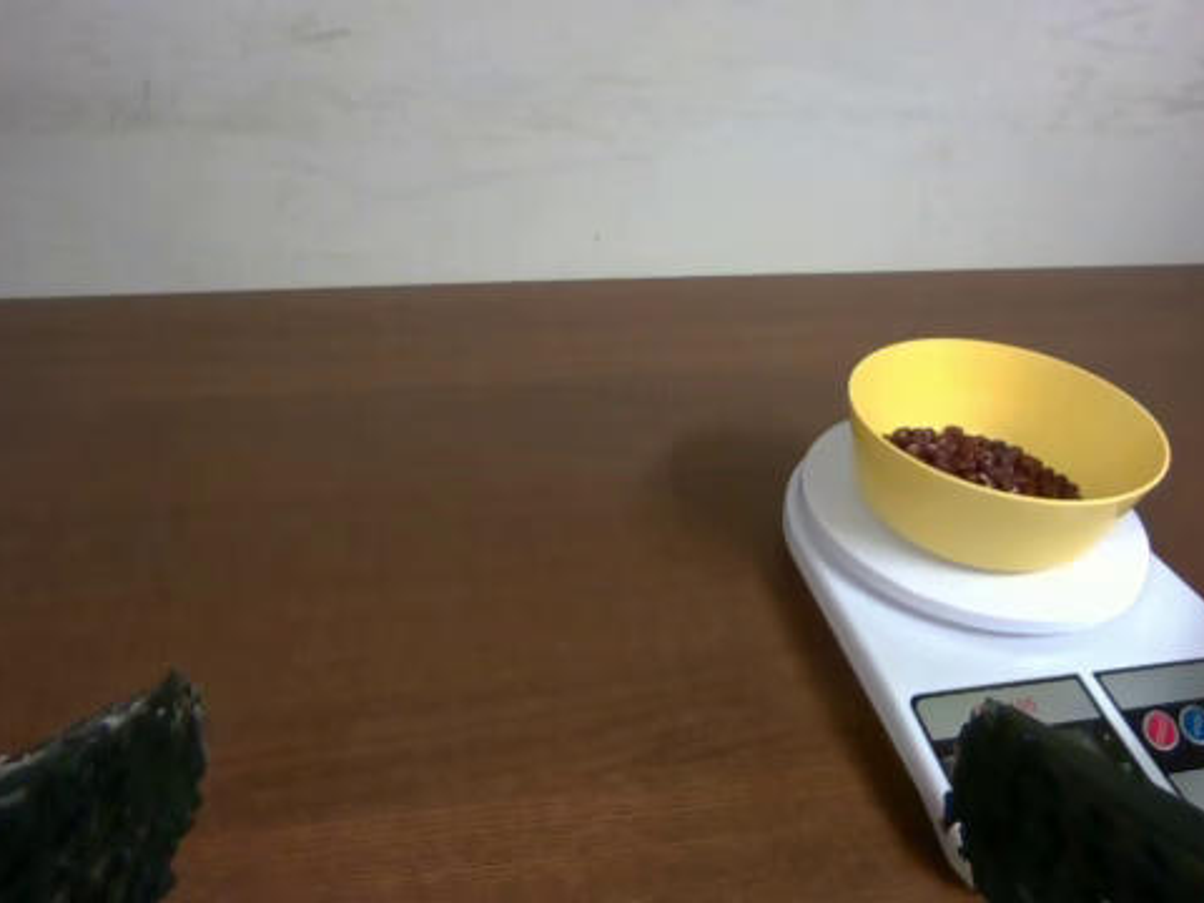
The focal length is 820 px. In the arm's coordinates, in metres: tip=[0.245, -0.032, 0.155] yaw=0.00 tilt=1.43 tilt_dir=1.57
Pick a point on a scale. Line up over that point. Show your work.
Scale: at (1084, 640)
Spot straight below the gripper: below the picture
Offset right in the picture ≈ 0.188 m
Offset up in the picture ≈ 0.153 m
Picture right, in the arm's axes = (cos(yaw), sin(yaw)) = (cos(0.00), sin(0.00)) = (1.000, 0.000)
Picture up, in the arm's axes = (-sin(yaw), cos(yaw)) = (0.000, 1.000)
Move = offset right · picture right + offset up · picture up = 0.188 · (1.000, 0.000) + 0.153 · (0.000, 1.000) = (0.188, 0.153) m
Target = tip + move = (0.245, -0.032) + (0.188, 0.153) = (0.433, 0.121) m
Length of the move = √(0.188² + 0.153²) = 0.242 m
Lined up to begin with (within 0.02 m)? 0.242 ≥ 0.02, so no
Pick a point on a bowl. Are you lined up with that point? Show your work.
Bowl: at (984, 387)
Spot straight below the gripper: below the picture
Offset right in the picture ≈ 0.181 m
Offset up in the picture ≈ 0.266 m
Picture right, in the arm's axes = (cos(yaw), sin(yaw)) = (cos(0.00), sin(0.00)) = (1.000, 0.000)
Picture up, in the arm's axes = (-sin(yaw), cos(yaw)) = (0.000, 1.000)
Move = offset right · picture right + offset up · picture up = 0.181 · (1.000, 0.000) + 0.266 · (0.000, 1.000) = (0.181, 0.266) m
Target = tip + move = (0.245, -0.032) + (0.181, 0.266) = (0.426, 0.234) m
Length of the move = √(0.181² + 0.266²) = 0.322 m
Lined up (within 0.02 m)? 0.322 ≥ 0.02, so no
